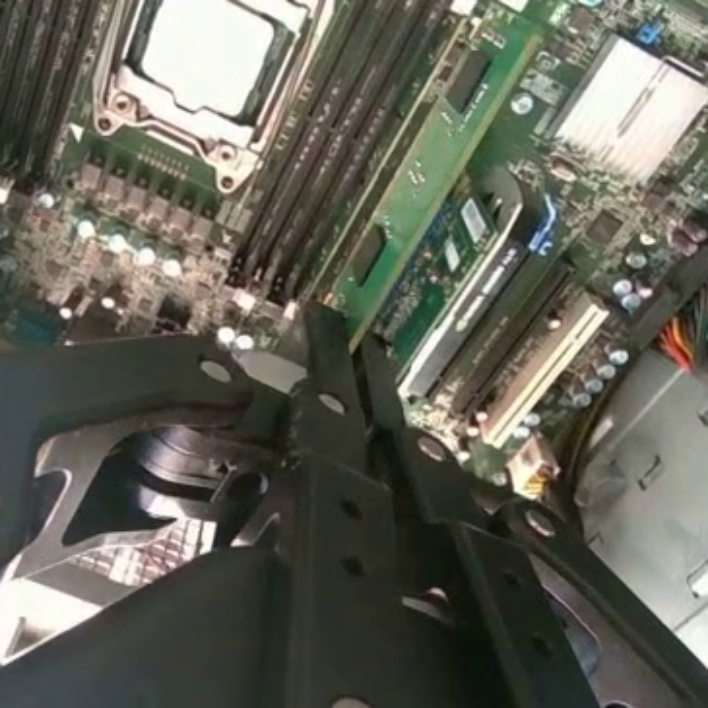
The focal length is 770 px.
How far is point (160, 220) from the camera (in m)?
0.338
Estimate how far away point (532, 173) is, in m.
0.320
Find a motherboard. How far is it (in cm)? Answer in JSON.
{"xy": [623, 119], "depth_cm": 29.6}
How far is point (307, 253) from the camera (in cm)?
34.4
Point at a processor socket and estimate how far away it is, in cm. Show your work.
Pixel: (218, 26)
Endpoints: (112, 22), (306, 76)
Span in pixels = √((306 - 112)² + (76 - 22)²) = 201 px
Real span ≈ 7.8 cm
Depth = focal length × real span / span in pixels = 770 × 7.8 / 201 = 29.9 cm
